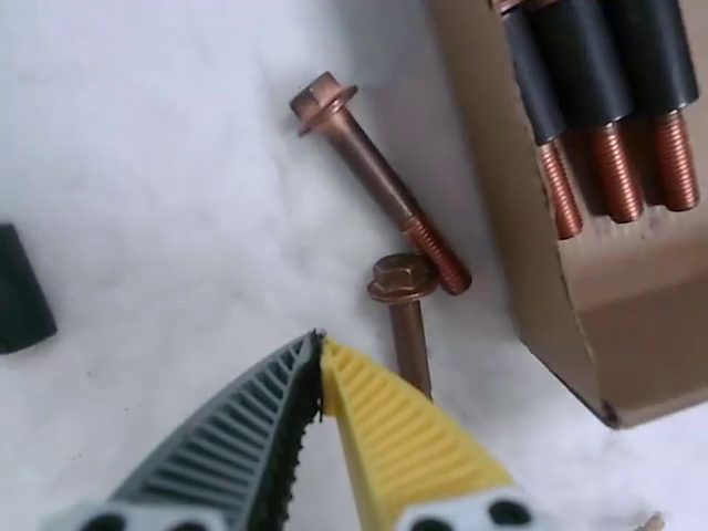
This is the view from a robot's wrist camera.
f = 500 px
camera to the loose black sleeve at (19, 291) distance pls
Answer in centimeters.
Depth: 15.2 centimeters.
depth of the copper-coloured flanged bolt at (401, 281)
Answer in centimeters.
15.8 centimeters.
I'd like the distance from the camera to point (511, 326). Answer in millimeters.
173 millimeters or so.
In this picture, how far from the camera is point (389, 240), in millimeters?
Estimated at 167 millimeters.
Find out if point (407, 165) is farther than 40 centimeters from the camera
nope
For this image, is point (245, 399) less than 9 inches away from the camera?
yep
